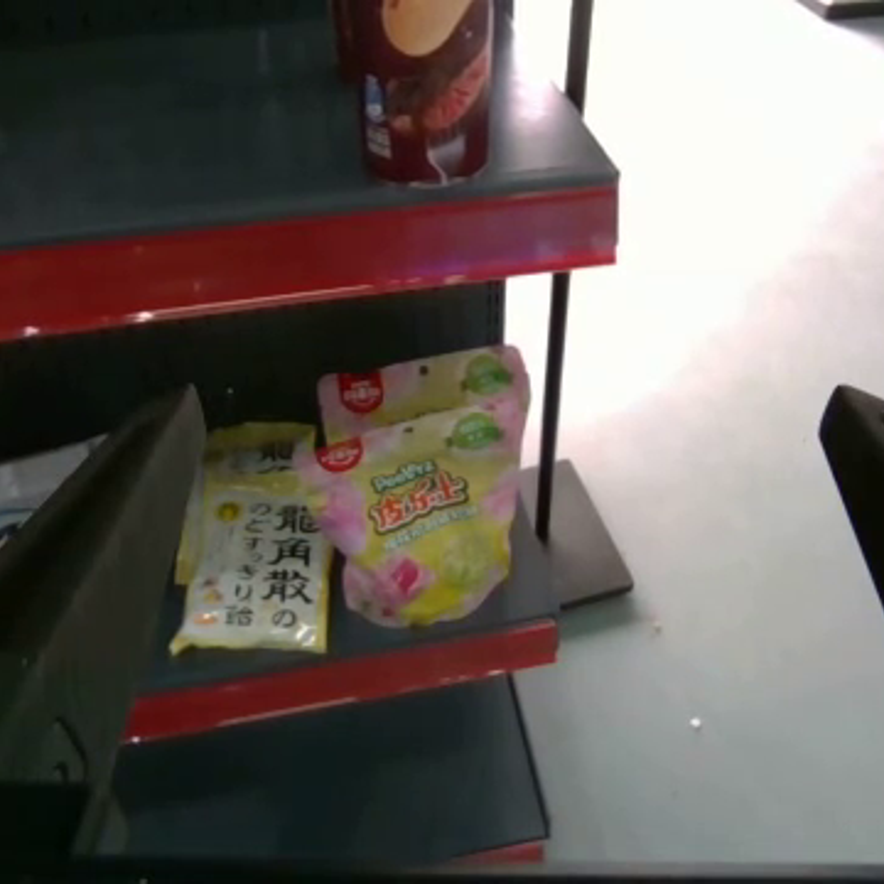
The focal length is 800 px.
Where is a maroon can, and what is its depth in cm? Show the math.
Pixel: (426, 38)
Opposite edges: (359, 92), (489, 92)
Apparent size = 489 - 359 = 130 px
True size ≈ 6.2 cm
Depth = focal length * true size / apparent size = 800 * 6.2 / 130 = 38.2 cm
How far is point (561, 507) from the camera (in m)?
1.527
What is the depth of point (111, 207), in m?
0.394
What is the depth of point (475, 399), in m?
0.646
